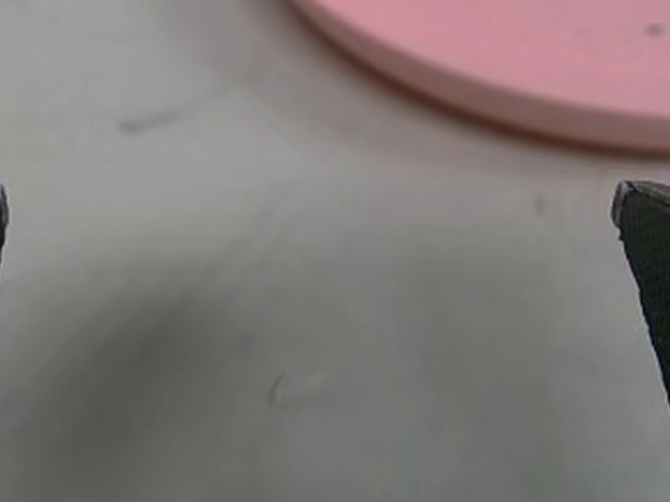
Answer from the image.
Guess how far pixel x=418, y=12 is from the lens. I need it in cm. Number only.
21.5

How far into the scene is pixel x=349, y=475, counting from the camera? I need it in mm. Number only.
144

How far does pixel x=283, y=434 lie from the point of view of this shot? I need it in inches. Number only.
5.9

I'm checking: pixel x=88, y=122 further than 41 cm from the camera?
No.

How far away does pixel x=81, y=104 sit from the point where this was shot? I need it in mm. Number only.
204

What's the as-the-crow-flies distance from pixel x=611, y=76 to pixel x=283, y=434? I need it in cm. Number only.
11.0

